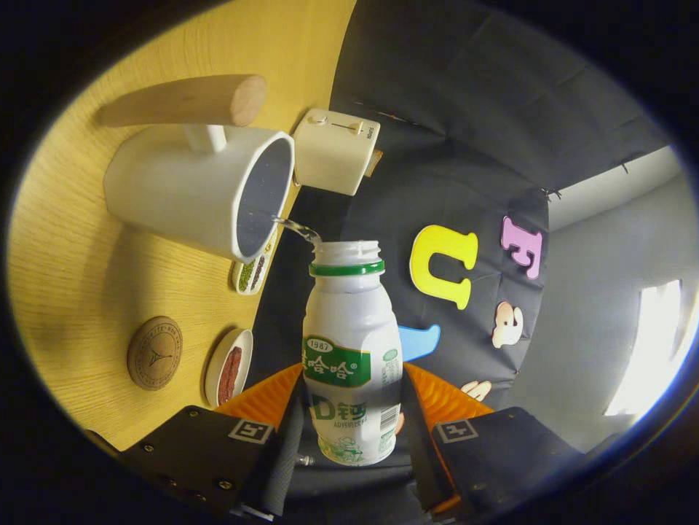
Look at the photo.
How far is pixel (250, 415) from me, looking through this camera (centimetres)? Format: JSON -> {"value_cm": 7.6}
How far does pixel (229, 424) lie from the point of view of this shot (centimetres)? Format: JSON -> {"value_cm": 6.1}
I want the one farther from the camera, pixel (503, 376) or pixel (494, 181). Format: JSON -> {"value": "pixel (494, 181)"}
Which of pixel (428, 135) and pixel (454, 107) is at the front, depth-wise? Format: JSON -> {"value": "pixel (454, 107)"}
